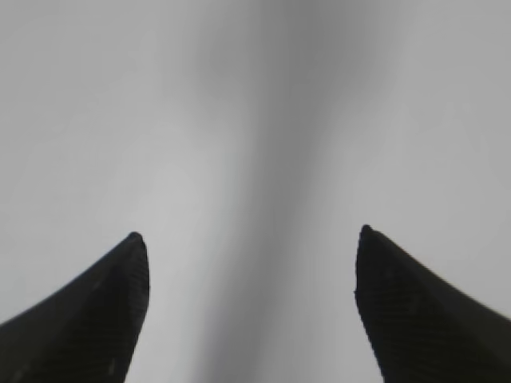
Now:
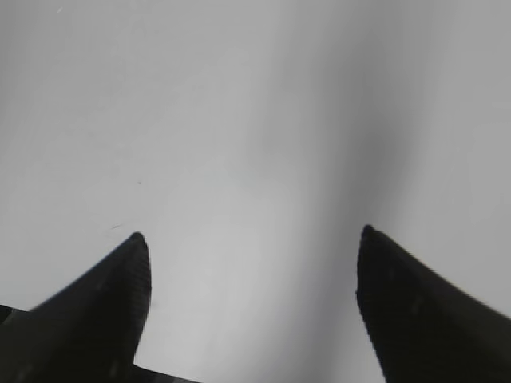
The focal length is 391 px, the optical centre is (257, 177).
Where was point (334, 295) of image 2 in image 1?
out of view
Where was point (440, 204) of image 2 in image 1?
hidden
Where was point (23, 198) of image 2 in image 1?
out of view
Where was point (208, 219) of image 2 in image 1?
hidden
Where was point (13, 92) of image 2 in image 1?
out of view
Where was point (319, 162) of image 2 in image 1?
[223, 265]
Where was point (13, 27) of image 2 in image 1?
out of view
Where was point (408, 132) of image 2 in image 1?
[324, 219]
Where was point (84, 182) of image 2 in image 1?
out of view
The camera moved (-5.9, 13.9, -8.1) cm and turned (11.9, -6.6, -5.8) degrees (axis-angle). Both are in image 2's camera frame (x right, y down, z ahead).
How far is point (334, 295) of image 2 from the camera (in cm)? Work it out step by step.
Match in image 1: out of view, so can't triangulate
Depth: about 35.8 cm
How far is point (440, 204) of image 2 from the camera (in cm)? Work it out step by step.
Match in image 1: hidden, so can't triangulate
Depth: about 35.5 cm
